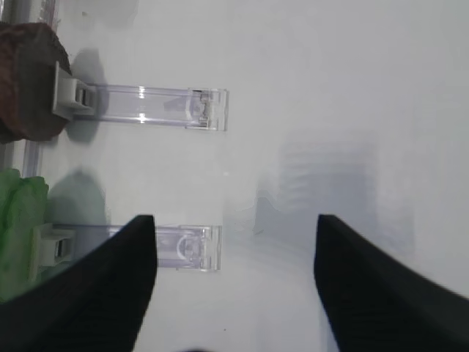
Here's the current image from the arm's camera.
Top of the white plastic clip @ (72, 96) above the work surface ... 46 millimeters.
